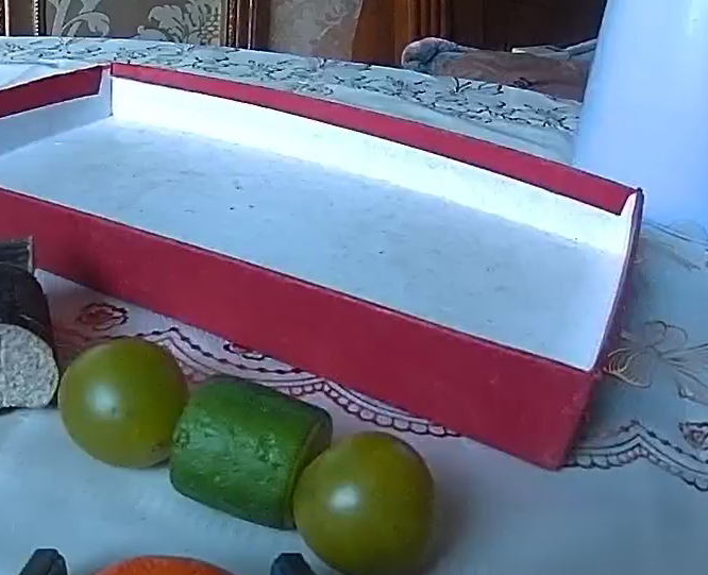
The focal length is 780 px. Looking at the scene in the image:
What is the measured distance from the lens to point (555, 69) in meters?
1.256

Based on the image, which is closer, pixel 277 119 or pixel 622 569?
pixel 622 569

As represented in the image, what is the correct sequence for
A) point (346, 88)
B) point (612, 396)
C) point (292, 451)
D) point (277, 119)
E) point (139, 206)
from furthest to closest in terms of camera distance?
point (346, 88)
point (277, 119)
point (139, 206)
point (612, 396)
point (292, 451)

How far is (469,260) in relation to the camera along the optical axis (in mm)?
341

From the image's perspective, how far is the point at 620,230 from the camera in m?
0.372

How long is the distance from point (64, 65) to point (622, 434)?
53.9cm

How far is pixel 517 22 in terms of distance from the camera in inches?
56.33

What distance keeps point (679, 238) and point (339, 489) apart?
0.340 meters

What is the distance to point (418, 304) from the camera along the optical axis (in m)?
0.299

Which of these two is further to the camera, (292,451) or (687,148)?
(687,148)

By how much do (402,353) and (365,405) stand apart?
0.022 metres

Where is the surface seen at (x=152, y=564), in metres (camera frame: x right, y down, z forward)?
(-0.031, 0.044, 0.117)

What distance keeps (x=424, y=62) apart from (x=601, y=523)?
1.133 m

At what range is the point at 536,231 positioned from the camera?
38.5 centimetres

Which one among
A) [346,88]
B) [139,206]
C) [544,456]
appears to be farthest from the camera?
[346,88]

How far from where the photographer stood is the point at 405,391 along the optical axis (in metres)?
0.238

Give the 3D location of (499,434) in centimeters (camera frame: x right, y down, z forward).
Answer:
(4.4, 4.2, 22.9)

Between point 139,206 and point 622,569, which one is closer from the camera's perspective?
point 622,569

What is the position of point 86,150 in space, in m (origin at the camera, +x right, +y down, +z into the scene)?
(-0.142, -0.077, 0.411)

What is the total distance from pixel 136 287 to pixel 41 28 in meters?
0.875

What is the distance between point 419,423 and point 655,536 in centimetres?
8.0

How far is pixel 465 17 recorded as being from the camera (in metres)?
1.334

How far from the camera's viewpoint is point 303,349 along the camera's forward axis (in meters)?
0.248
